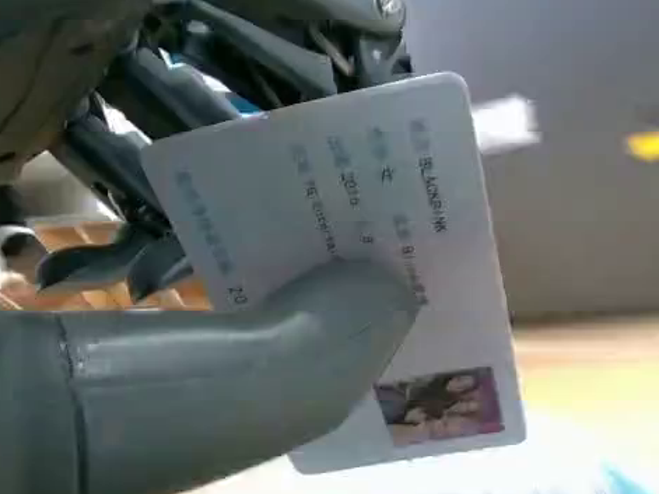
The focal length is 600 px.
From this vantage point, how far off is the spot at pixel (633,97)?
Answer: around 40.8cm
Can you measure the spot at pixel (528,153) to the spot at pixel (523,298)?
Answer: around 11.2cm
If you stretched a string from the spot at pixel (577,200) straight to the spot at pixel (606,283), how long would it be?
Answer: around 6.6cm
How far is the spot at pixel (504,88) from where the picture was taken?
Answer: around 43.6cm
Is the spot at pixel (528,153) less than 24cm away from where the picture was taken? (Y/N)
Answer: N
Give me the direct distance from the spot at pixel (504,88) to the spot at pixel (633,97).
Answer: around 8.8cm
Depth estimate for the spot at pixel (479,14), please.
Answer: around 43.0cm
